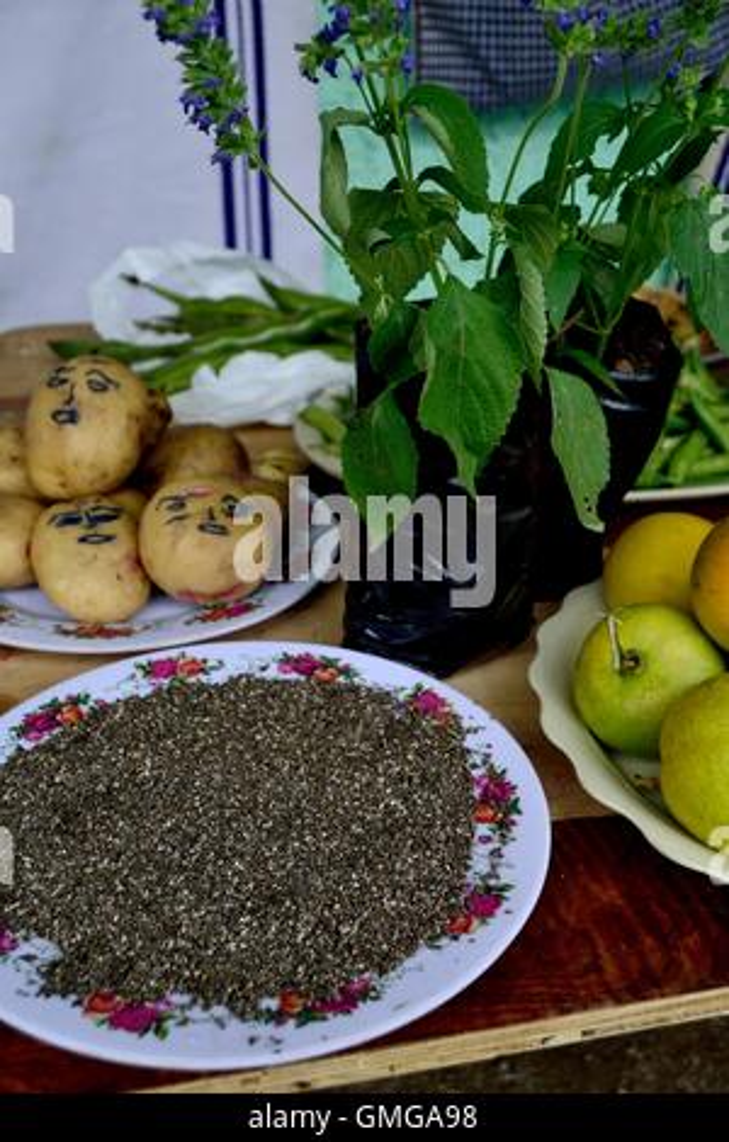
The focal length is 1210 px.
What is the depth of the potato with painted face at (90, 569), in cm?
83.7
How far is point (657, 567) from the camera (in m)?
0.747
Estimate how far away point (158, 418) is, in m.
0.920
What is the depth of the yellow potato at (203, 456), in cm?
93.0
